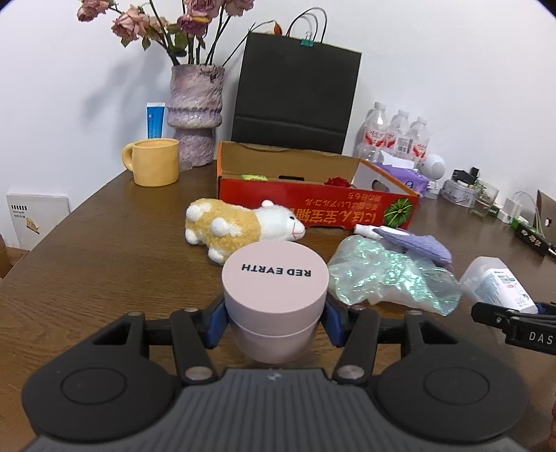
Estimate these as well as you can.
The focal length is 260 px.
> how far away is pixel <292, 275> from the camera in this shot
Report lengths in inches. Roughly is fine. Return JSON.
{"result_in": 5}
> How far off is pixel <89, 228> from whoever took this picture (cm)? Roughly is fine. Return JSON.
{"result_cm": 29}
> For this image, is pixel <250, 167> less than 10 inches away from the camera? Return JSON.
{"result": false}
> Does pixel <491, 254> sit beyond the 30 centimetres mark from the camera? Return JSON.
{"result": true}
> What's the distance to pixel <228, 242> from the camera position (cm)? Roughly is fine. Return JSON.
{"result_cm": 25}
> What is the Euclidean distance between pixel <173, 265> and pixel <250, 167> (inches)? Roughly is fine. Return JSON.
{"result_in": 13}
